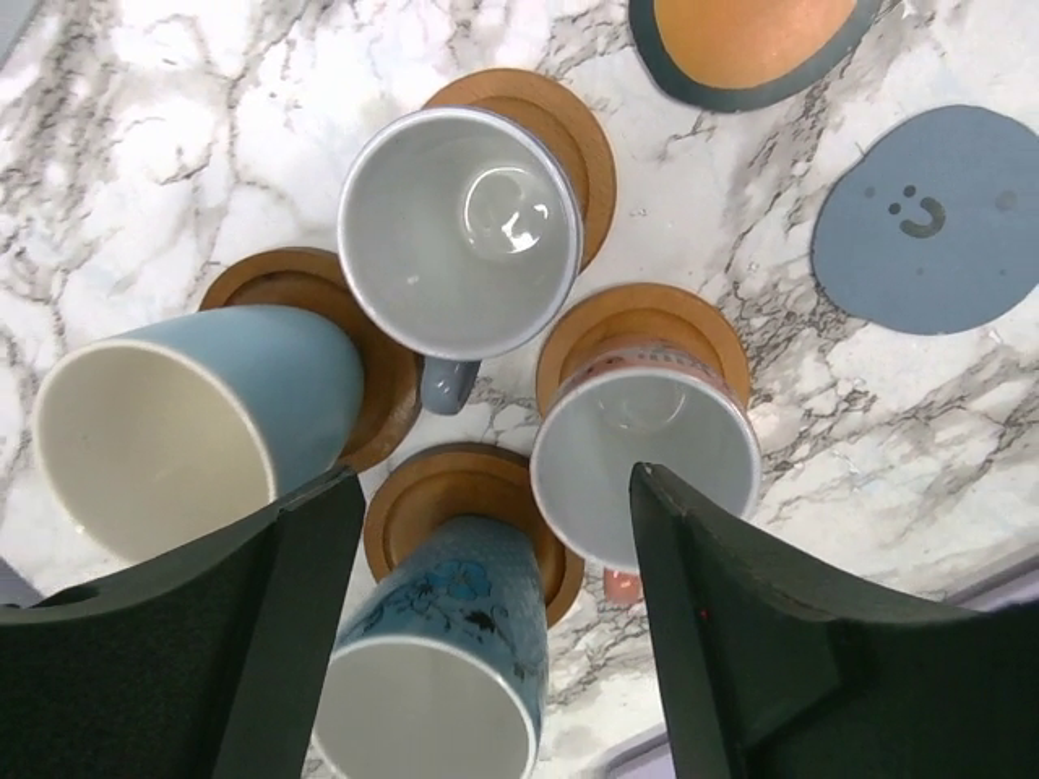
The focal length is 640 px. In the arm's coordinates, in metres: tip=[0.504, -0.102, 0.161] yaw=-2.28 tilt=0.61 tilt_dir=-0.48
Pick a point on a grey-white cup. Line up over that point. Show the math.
Grey-white cup: at (460, 232)
Spot straight below the gripper: (555, 356)
Error right in the image ≈ -0.037 m
Error up in the image ≈ 0.052 m
Image right, in the arm's axes = (cos(yaw), sin(yaw)) = (cos(-2.28), sin(-2.28)) = (-0.651, -0.759)
Image up, in the arm's axes = (-sin(yaw), cos(yaw)) = (0.759, -0.651)
Move = error right × image right + error up × image up = -0.037 × (-0.651, -0.759) + 0.052 × (0.759, -0.651) = (0.064, -0.006) m
New position = tip + move = (0.504, -0.102) + (0.064, -0.006) = (0.568, -0.108) m
Distance to move = √(0.064² + (-0.006)²) = 0.064 m
Already lined up (within 0.02 m)? 0.064 ≥ 0.02, so no
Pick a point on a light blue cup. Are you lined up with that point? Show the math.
Light blue cup: at (179, 430)
Spot straight below the gripper: (555, 356)
Error right in the image ≈ -0.127 m
Error up in the image ≈ -0.014 m
Image right, in the arm's axes = (cos(yaw), sin(yaw)) = (cos(-2.28), sin(-2.28)) = (-0.651, -0.759)
Image up, in the arm's axes = (-sin(yaw), cos(yaw)) = (0.759, -0.651)
Move = error right × image right + error up × image up = -0.127 × (-0.651, -0.759) + (-0.014) × (0.759, -0.651) = (0.072, 0.106) m
New position = tip + move = (0.504, -0.102) + (0.072, 0.106) = (0.576, 0.004) m
Distance to move = √(0.072² + 0.106²) = 0.128 m
Lined up (within 0.02 m)? 0.128 ≥ 0.02, so no
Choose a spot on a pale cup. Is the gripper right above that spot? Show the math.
Pale cup: at (645, 447)
Spot straight below the gripper: (555, 356)
Error right in the image ≈ 0.039 m
Error up in the image ≈ -0.034 m
Image right, in the arm's axes = (cos(yaw), sin(yaw)) = (cos(-2.28), sin(-2.28)) = (-0.651, -0.759)
Image up, in the arm's axes = (-sin(yaw), cos(yaw)) = (0.759, -0.651)
Move = error right × image right + error up × image up = 0.039 × (-0.651, -0.759) + (-0.034) × (0.759, -0.651) = (-0.051, -0.007) m
New position = tip + move = (0.504, -0.102) + (-0.051, -0.007) = (0.453, -0.109) m
Distance to move = √((-0.051)² + (-0.007)²) = 0.051 m
Lined up (within 0.02 m)? 0.051 ≥ 0.02, so no
